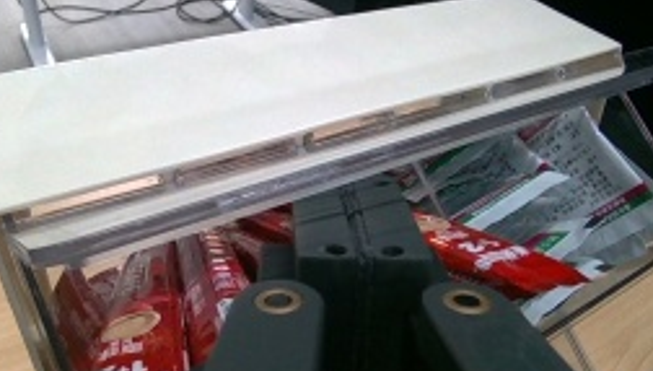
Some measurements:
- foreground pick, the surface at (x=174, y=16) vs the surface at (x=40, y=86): The surface at (x=40, y=86).
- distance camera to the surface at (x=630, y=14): 116 centimeters.
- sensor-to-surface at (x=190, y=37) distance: 201 centimeters.
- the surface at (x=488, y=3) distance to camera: 28 centimeters.
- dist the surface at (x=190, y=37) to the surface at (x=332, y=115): 195 centimeters.
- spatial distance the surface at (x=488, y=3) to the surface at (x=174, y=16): 201 centimeters.
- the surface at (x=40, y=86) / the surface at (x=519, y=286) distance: 15 centimeters.
